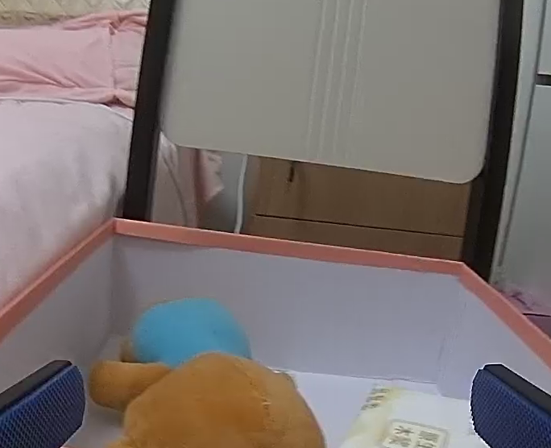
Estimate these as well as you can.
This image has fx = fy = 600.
estimated 3D distance, pixel 482,87 to pixel 354,80 (millimeters) = 121
viewer distance to pixel 78,221 (millimeters) = 426
pixel 354,80 z distance from camera (millimeters) = 524
